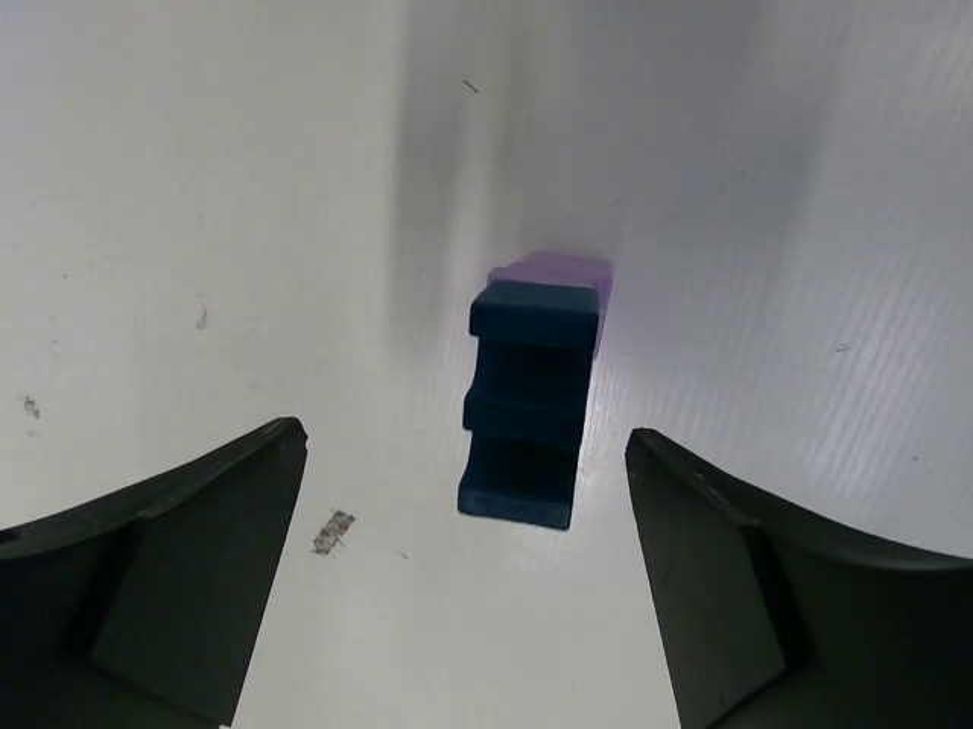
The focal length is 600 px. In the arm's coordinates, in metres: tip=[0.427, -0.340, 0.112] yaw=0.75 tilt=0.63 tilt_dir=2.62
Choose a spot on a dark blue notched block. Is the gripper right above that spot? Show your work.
Dark blue notched block: pixel (525, 410)
Spot straight below the gripper: (464, 433)
Gap right in the picture ~ 0.016 m
Gap up in the picture ~ 0.007 m
Picture right, in the arm's axes = (cos(yaw), sin(yaw)) = (cos(0.75), sin(0.75)) = (0.732, 0.682)
Picture up, in the arm's axes = (-sin(yaw), cos(yaw)) = (-0.682, 0.732)
Move = gap right * picture right + gap up * picture up = 0.016 * (0.732, 0.682) + 0.007 * (-0.682, 0.732) = (0.007, 0.016) m
Goal = tip + move = (0.427, -0.340) + (0.007, 0.016) = (0.434, -0.324) m
Distance to move = sqrt(0.007**2 + 0.016**2) = 0.017 m
Lined up (within 0.02 m)? 0.017 < 0.02, so yes
